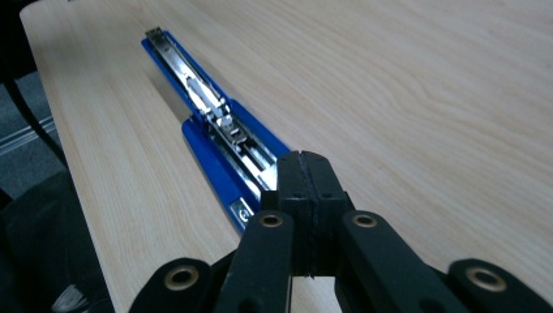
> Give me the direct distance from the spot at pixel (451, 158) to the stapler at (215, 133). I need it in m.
0.154
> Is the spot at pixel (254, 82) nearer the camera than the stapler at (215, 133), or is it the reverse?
stapler at (215, 133)
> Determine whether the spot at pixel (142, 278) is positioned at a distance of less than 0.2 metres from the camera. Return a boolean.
true
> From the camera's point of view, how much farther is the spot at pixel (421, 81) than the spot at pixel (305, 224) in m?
0.150
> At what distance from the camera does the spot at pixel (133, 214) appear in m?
0.182
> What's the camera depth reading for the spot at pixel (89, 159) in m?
0.213
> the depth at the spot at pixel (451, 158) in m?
0.183
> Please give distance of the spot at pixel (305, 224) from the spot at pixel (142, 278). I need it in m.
0.125
